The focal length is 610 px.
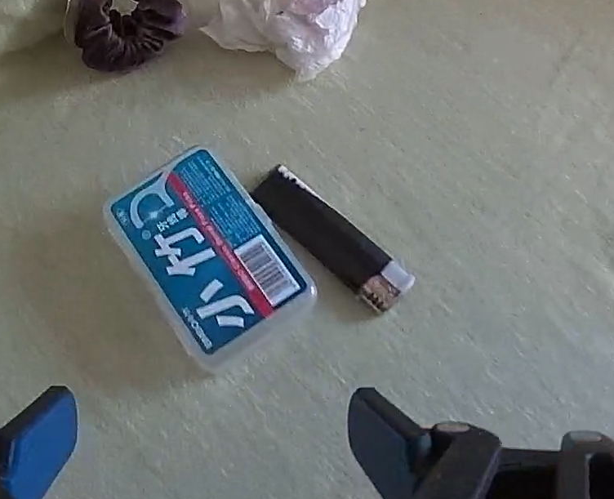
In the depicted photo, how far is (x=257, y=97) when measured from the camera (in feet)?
0.975

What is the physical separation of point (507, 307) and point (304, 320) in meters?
0.096

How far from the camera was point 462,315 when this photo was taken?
27.1 cm

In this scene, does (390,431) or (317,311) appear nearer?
(390,431)

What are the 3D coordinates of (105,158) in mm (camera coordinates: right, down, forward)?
(-98, -45, 283)

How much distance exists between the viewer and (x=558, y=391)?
26.3 centimetres

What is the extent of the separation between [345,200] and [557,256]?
0.110 metres

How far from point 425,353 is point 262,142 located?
0.410 feet

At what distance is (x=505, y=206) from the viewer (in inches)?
11.44

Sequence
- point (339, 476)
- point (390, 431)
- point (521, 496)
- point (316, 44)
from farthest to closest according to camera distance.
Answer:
point (316, 44) → point (339, 476) → point (390, 431) → point (521, 496)

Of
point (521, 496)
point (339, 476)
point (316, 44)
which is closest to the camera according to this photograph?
point (521, 496)

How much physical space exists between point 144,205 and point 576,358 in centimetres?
21.1

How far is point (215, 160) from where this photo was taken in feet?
0.825

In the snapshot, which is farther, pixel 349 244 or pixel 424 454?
pixel 349 244

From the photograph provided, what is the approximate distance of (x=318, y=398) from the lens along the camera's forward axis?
10.01 inches

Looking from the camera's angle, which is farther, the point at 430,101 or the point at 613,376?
the point at 430,101

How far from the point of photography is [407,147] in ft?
0.971

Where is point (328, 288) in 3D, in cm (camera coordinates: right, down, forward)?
(1.0, 1.7, 27.0)

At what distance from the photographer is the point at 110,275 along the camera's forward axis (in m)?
0.266

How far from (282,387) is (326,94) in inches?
5.74

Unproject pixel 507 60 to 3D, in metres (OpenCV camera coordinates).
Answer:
(0.116, -0.105, 0.319)

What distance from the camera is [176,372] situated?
25.4 centimetres

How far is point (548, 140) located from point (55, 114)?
26.0 centimetres
